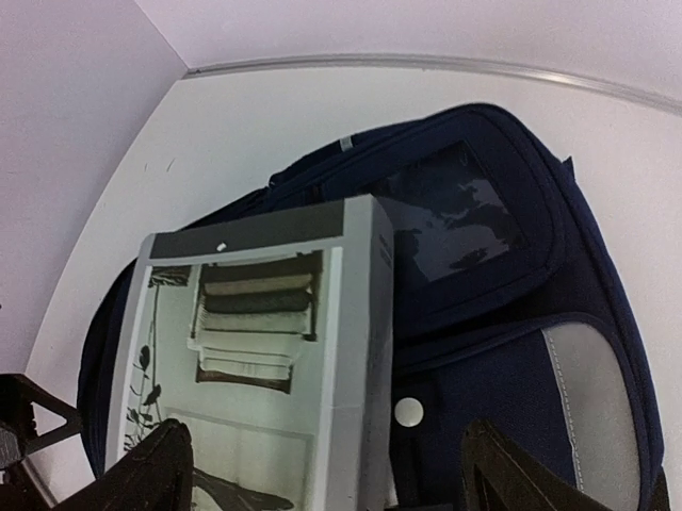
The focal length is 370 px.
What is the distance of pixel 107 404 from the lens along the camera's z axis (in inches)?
9.57

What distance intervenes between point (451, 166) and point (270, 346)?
0.145m

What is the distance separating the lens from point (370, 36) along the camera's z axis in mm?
434

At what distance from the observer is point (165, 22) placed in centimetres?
52.4

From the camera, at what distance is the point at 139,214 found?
18.36 inches

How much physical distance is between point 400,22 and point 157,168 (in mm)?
397

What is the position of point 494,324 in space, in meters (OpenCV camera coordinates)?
(0.078, 0.033, 0.163)

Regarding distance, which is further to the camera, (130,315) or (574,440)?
(130,315)

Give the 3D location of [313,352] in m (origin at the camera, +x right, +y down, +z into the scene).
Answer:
(-0.008, 0.040, 0.149)

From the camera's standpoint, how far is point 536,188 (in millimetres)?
176

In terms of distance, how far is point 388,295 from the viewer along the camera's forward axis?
166 mm

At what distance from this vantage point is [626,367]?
126mm

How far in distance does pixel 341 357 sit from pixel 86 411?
0.269m

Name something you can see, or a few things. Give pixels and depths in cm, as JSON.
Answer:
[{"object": "bag", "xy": [512, 320], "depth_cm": 16.1}, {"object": "book", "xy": [268, 341], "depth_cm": 15.9}]

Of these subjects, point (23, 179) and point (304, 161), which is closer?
point (304, 161)

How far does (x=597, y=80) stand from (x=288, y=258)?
426 millimetres

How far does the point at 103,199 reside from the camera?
52.7cm

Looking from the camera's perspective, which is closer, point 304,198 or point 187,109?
point 304,198
